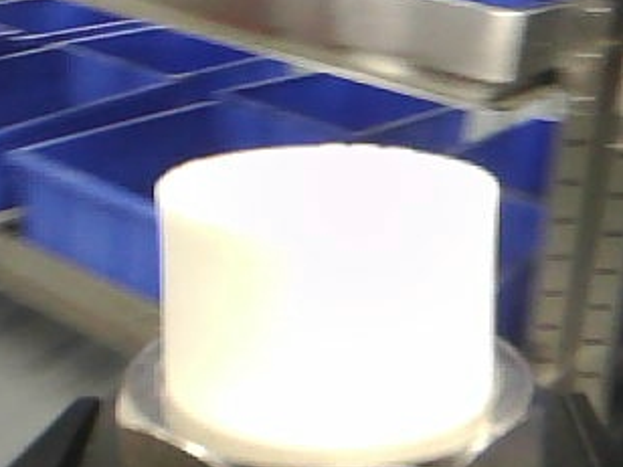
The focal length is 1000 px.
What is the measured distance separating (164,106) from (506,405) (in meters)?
1.869

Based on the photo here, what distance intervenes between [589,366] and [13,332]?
1.180 m

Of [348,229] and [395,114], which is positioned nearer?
[348,229]

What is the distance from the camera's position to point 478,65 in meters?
0.995

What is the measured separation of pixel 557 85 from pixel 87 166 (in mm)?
874

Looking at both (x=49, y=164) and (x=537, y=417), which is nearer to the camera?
(x=537, y=417)

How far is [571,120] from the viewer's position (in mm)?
1074

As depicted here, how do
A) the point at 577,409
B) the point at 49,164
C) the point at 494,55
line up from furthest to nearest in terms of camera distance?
the point at 49,164, the point at 494,55, the point at 577,409

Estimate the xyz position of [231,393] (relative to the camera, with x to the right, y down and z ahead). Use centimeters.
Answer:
(-0.7, 1.5, 9.4)

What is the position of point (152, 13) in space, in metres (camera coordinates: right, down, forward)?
(-0.198, -0.275, 1.229)

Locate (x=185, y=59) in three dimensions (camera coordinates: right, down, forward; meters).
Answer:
(-0.284, -0.390, 2.215)

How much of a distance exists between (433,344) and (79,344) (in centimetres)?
189.0

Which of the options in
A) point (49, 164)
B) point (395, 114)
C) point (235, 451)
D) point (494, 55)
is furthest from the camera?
point (395, 114)

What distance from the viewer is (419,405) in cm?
9.4

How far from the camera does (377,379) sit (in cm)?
9.4

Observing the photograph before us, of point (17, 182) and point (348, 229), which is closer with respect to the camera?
point (348, 229)

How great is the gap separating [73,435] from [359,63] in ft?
3.249

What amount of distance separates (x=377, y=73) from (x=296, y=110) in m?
0.951

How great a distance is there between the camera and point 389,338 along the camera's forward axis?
0.096 metres

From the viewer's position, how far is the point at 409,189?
99 mm

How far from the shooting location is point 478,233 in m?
0.102

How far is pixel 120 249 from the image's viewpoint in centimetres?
149.0

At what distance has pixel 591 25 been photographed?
3.339 ft
